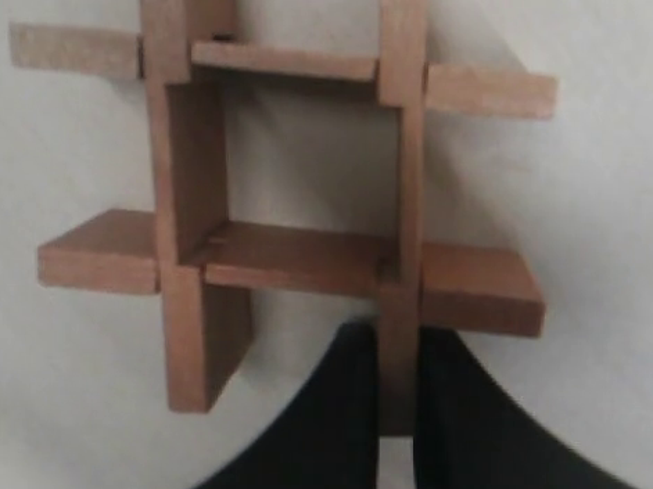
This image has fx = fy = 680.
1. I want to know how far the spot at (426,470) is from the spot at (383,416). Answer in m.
0.012 m
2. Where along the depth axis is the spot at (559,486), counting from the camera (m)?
0.066 m
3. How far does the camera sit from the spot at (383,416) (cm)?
10.6 cm
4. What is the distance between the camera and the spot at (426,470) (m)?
0.096 m
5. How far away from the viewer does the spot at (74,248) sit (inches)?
4.2 in
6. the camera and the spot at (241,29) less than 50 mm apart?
no
